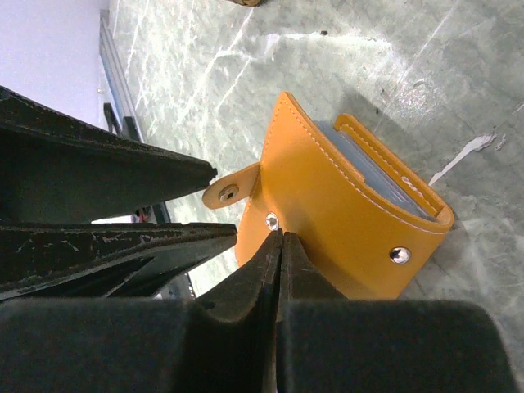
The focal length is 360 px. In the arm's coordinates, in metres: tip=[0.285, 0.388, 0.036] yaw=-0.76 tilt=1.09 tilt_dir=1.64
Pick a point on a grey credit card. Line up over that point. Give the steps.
Grey credit card: at (377, 180)
Where the gripper would land: (284, 239)
Gap right in the picture ≈ 0.036 m
Gap up in the picture ≈ 0.029 m
Picture right, in the arm's axes = (cos(yaw), sin(yaw)) = (cos(-0.76), sin(-0.76)) = (0.725, -0.689)
Picture up, in the arm's axes = (-sin(yaw), cos(yaw)) = (0.689, 0.725)
Move = gap right × picture right + gap up × picture up = 0.036 × (0.725, -0.689) + 0.029 × (0.689, 0.725) = (0.046, -0.004) m
New position = tip + move = (0.285, 0.388) + (0.046, -0.004) = (0.331, 0.384) m
Length of the move = √(0.046² + (-0.004)²) = 0.046 m
Already lined up (within 0.02 m)? 0.046 ≥ 0.02, so no
